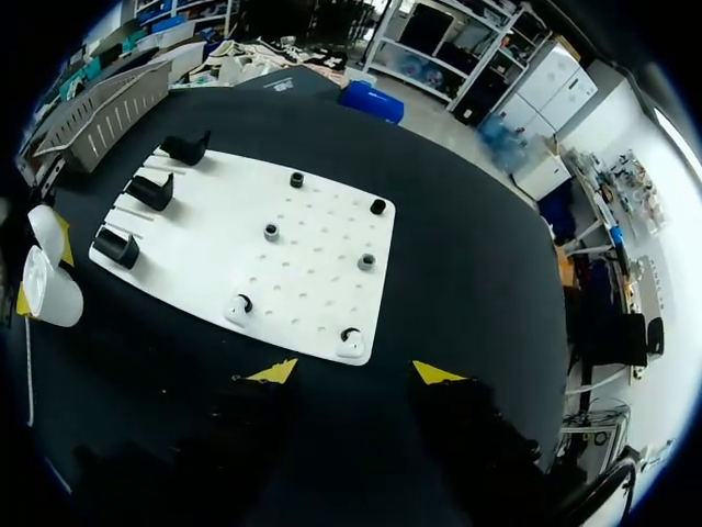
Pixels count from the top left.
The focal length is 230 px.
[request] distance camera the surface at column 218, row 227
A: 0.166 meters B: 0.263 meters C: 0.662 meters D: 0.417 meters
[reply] A: 0.166 meters
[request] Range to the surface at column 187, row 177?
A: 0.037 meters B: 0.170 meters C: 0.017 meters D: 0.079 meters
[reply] B: 0.170 meters
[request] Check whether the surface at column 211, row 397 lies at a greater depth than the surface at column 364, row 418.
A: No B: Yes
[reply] A: No
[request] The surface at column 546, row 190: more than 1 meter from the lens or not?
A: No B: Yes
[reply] B: Yes
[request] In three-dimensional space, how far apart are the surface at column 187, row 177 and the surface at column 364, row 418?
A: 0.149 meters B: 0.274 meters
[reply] B: 0.274 meters
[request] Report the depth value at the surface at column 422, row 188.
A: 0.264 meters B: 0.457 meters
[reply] A: 0.264 meters
